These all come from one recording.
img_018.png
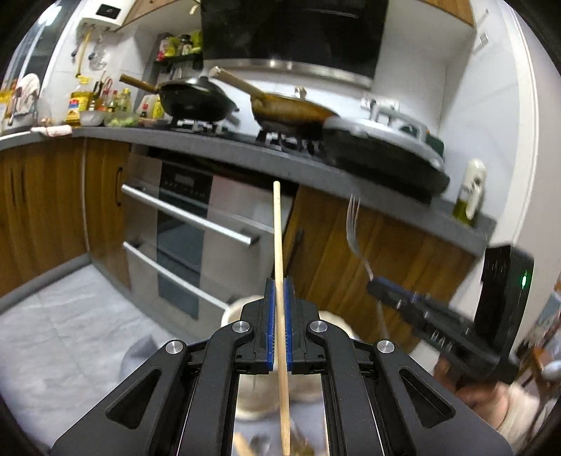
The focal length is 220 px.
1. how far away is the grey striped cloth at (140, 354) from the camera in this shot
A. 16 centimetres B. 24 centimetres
B.
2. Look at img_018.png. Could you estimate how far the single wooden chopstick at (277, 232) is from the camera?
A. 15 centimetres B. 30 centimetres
A.
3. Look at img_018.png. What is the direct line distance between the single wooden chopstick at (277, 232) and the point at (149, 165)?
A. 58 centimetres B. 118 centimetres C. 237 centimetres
A.
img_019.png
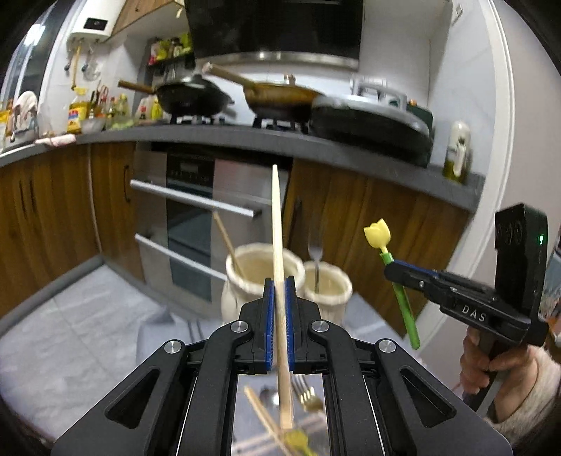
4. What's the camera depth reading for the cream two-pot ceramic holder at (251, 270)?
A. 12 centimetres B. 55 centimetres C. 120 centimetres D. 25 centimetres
D.
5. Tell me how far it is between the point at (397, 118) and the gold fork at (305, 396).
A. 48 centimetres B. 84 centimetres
A.
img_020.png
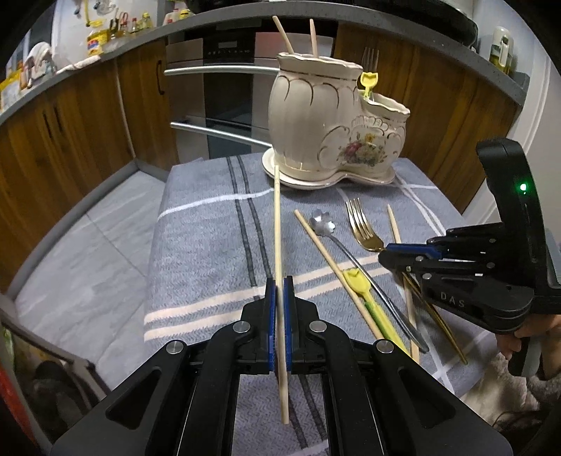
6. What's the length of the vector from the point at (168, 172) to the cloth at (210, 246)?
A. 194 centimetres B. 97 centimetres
B.
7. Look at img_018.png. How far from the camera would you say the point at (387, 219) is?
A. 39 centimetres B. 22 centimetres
A.
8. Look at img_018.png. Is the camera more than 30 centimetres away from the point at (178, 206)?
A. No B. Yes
B.
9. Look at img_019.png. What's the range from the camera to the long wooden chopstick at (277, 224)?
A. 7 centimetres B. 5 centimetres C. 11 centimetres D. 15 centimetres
D.
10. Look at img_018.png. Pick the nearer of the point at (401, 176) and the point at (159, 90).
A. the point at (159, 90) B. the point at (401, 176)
B.
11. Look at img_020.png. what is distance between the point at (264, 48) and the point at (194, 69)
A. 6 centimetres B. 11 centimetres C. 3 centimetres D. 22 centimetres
D.
